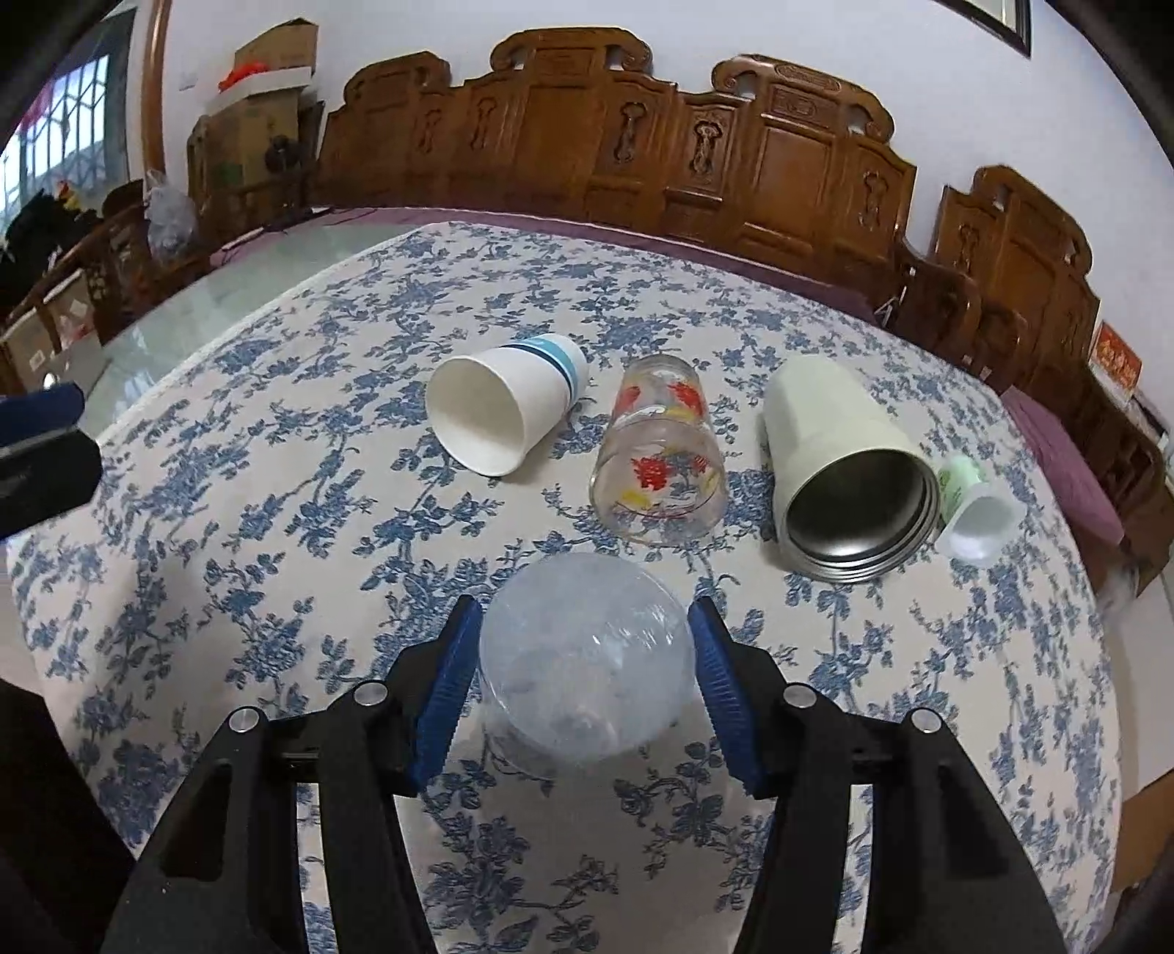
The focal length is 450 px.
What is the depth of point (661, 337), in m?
0.398
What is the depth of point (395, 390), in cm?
30.7
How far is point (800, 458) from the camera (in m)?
0.197
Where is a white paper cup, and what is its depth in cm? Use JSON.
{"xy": [491, 405], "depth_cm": 23.1}
